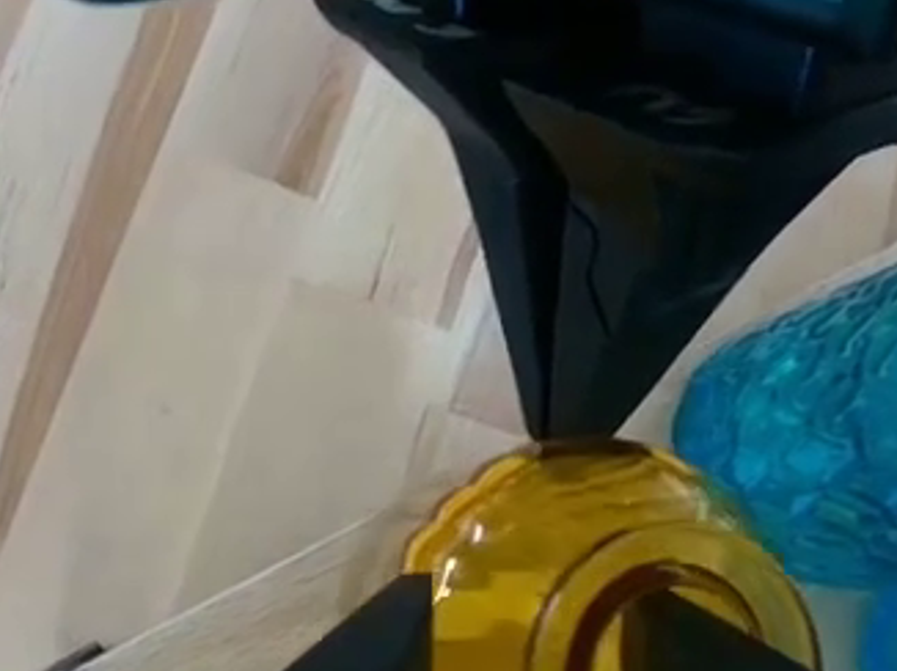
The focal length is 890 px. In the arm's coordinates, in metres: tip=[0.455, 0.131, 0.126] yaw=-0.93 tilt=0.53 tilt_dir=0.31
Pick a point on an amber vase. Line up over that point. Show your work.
Amber vase: pixel (675, 551)
Where the gripper would land: (542, 616)
Error right in the picture ≈ 0.016 m
Error up in the picture ≈ 0.008 m
Picture right, in the arm's axes = (cos(yaw), sin(yaw)) = (cos(-0.93), sin(-0.93)) = (0.598, -0.802)
Picture up, in the arm's axes = (-sin(yaw), cos(yaw)) = (0.802, 0.598)
Move = error right × picture right + error up × picture up = 0.016 × (0.598, -0.802) + 0.008 × (0.802, 0.598) = (0.016, -0.008) m
Target = tip + move = (0.455, 0.131) + (0.016, -0.008) = (0.471, 0.123) m
Length of the move = √(0.016² + (-0.008)²) = 0.018 m
Lined up to begin with (within 0.02 m)? 0.018 < 0.02, so yes
